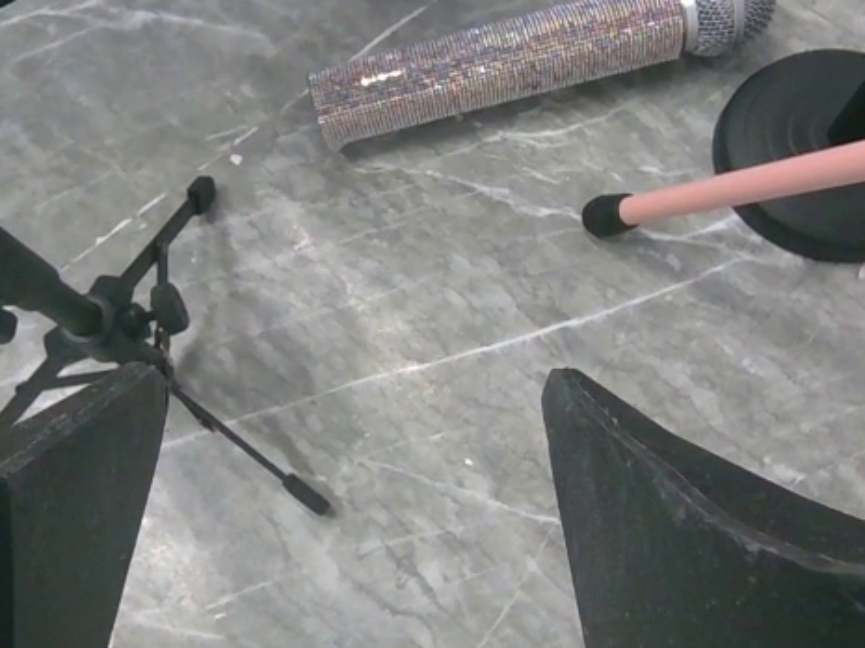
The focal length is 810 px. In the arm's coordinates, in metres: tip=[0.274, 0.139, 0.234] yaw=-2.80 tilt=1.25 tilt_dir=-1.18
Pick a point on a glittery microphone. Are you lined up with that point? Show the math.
Glittery microphone: at (702, 10)
Where the gripper would land, going straight down: (439, 515)
Offset right in the image ≈ 0.134 m
Offset up in the image ≈ 0.227 m
Image right, in the arm's axes = (cos(yaw), sin(yaw)) = (cos(-2.80), sin(-2.80)) = (-0.942, -0.335)
Image up, in the arm's axes = (-sin(yaw), cos(yaw)) = (0.335, -0.942)
Move = offset right · image right + offset up · image up = 0.134 · (-0.942, -0.335) + 0.227 · (0.335, -0.942) = (-0.050, -0.259) m
New position = tip + move = (0.274, 0.139) + (-0.050, -0.259) = (0.224, -0.120) m
Distance to move = √((-0.050)² + (-0.259)²) = 0.264 m
Lined up (within 0.02 m)? 0.264 ≥ 0.02, so no
